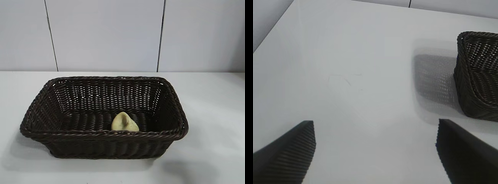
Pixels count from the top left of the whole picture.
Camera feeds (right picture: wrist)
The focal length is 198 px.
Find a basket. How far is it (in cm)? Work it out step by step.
Location: (479, 73)
Edges: (475, 31), (475, 118)
Span in pixels = 118 − 31 = 87 px
Real span ≈ 19.5 cm
Distance = focal length × real span / span in pixels = 198 × 19.5 / 87 = 44.4 cm
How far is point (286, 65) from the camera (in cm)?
45.2
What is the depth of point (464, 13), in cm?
69.3
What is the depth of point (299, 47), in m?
0.49
